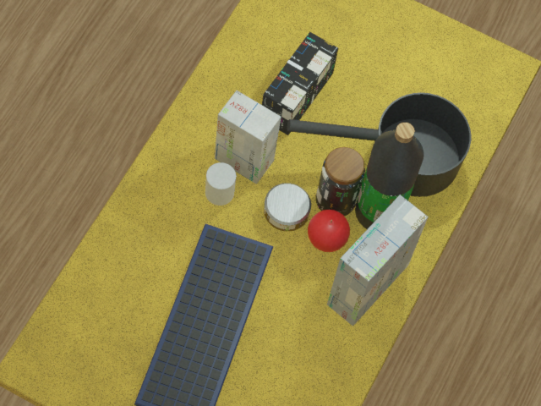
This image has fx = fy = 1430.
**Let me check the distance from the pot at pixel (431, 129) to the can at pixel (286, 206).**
34 cm

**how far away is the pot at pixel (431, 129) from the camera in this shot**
270 cm

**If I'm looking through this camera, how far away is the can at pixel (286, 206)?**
258 cm

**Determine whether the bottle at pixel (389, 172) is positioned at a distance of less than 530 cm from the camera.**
yes

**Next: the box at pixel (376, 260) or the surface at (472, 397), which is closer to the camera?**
the box at pixel (376, 260)

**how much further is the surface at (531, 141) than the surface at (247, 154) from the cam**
109 cm

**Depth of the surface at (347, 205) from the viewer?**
257 cm

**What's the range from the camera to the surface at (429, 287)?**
346 cm

